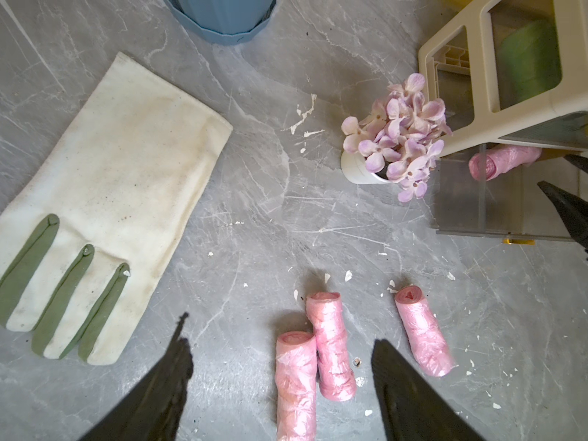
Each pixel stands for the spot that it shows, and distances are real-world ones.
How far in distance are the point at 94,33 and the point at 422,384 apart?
0.361 meters

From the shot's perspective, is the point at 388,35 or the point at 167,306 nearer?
the point at 167,306

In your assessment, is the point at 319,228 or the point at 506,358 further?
the point at 506,358

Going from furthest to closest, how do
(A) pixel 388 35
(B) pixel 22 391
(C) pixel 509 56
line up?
(A) pixel 388 35, (C) pixel 509 56, (B) pixel 22 391

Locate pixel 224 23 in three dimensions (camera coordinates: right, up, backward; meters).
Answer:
(-0.072, 0.190, -0.245)

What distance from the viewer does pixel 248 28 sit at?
0.881ft

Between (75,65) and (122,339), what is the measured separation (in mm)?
251

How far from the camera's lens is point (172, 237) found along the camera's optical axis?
0.240 meters

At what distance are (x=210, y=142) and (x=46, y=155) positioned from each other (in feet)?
0.486

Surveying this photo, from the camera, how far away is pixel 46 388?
0.677ft

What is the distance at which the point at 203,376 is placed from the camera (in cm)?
25.1

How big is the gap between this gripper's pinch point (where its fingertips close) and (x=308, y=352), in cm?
17.9

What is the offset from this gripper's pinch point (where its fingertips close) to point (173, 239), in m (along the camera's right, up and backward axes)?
(-0.115, 0.030, -0.144)

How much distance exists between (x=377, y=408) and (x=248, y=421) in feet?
0.526

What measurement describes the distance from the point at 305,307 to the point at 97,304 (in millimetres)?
207

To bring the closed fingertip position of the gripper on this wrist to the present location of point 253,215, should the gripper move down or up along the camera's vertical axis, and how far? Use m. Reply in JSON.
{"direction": "up", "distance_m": 0.054}

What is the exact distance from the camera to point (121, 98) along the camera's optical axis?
23.3cm

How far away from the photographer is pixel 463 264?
0.379m

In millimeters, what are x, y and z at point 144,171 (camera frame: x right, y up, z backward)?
(-148, 46, -233)

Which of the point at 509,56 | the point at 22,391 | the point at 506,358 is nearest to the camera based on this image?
the point at 22,391

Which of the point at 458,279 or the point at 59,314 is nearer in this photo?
the point at 59,314

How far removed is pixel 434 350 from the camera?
0.313 metres

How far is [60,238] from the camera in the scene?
0.678ft

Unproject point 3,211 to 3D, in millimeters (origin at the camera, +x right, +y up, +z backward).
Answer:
(-256, 7, -200)

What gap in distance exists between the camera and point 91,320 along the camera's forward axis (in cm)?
21.1

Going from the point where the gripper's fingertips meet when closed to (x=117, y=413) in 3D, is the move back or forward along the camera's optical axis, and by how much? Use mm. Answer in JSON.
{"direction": "back", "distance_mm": 36}

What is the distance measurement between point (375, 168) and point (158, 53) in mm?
255
